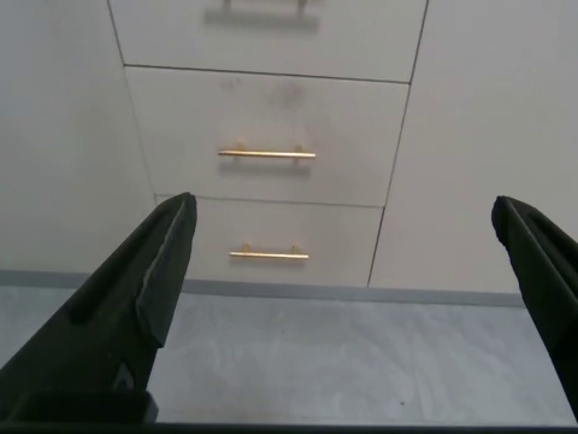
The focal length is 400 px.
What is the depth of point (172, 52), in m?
0.549
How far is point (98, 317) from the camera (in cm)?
7.8
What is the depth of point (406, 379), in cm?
79.2
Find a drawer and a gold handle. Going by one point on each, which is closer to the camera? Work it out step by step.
Drawer: pixel (206, 112), depth ≈ 60.9 cm
Gold handle: pixel (298, 254), depth ≈ 81.8 cm
Comparison: 60.9 < 81.8
Closer to the camera: drawer
